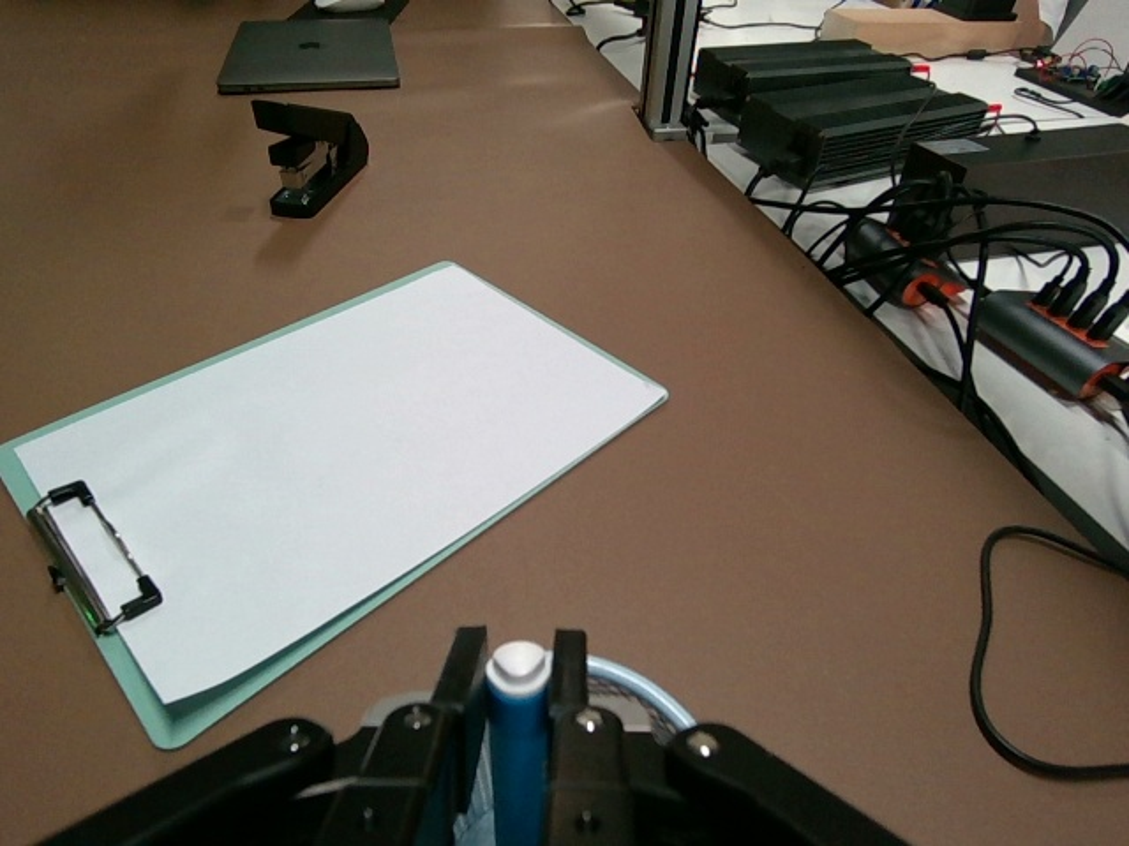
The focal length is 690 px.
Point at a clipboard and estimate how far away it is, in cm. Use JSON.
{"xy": [436, 321], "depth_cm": 46.5}
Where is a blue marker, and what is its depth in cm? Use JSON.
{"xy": [519, 668], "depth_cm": 14.2}
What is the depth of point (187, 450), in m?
0.365
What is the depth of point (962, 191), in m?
0.498
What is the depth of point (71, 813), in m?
0.235
